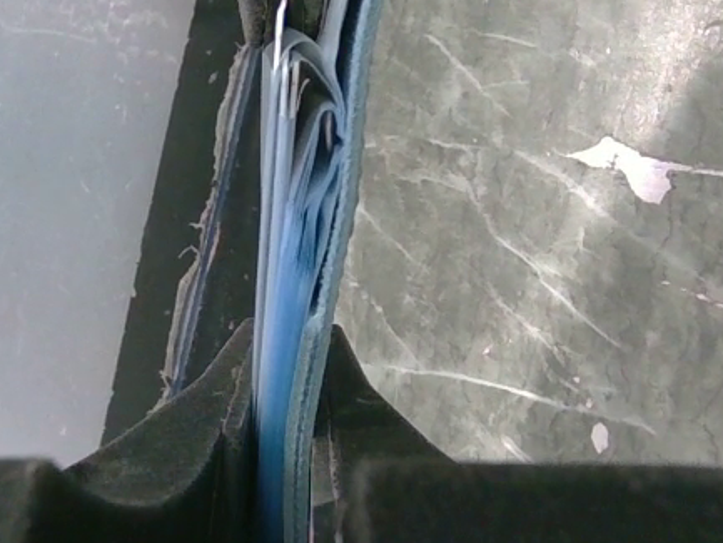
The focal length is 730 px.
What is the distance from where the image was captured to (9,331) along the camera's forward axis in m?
0.485

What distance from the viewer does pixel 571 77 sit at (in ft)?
0.796

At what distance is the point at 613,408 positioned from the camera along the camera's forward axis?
0.224 m

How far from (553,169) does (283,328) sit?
0.579 feet

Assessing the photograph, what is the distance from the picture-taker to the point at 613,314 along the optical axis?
8.93 inches

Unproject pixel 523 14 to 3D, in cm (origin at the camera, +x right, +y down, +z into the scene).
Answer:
(5.7, -9.1, 25.7)

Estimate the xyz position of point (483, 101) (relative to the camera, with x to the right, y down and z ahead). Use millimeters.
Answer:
(44, -62, 264)

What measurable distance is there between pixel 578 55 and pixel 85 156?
0.313 meters

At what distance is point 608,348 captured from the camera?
0.227m

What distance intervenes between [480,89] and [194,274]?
0.550 ft

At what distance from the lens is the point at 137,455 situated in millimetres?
80

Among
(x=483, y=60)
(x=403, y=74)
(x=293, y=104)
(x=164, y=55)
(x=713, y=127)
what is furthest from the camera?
(x=164, y=55)

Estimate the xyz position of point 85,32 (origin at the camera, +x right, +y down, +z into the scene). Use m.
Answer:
(-0.179, -0.155, 0.457)

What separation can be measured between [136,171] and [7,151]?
0.181 m

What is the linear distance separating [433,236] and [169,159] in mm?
172

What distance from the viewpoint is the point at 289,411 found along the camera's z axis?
0.092 m

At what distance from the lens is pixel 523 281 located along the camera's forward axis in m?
0.247

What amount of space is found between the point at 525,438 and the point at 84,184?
315mm

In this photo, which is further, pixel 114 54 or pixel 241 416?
pixel 114 54

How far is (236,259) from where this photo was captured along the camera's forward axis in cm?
34.1

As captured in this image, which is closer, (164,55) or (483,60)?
(483,60)

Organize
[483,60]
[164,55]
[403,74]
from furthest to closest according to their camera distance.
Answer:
[164,55] > [403,74] > [483,60]
